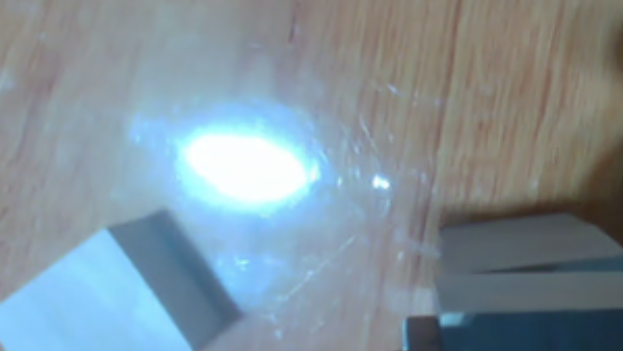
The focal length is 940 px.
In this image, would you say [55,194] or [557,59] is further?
[55,194]

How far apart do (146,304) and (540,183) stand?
0.483 feet

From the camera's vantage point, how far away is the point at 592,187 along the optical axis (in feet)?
1.13

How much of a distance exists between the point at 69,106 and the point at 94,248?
72 mm

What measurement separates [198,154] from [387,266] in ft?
0.27

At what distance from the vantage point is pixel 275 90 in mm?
353

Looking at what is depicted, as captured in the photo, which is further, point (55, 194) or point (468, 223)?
point (55, 194)

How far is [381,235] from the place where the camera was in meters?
0.35

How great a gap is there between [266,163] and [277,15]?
56 mm

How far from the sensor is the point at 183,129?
14.08 inches

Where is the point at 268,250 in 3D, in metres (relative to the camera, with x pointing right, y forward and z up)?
(-0.016, 0.357, -0.028)

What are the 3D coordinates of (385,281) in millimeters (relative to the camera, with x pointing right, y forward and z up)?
(28, 353, -40)

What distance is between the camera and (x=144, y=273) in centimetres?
31.6

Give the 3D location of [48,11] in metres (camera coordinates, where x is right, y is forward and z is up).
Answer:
(-0.098, 0.360, 0.062)

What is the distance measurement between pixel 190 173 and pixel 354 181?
62 millimetres

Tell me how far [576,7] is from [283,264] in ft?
0.48

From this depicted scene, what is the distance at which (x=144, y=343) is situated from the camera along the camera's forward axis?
12.32 inches

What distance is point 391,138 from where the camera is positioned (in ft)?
1.15

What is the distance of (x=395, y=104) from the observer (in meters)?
0.35

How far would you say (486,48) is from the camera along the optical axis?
34.4cm
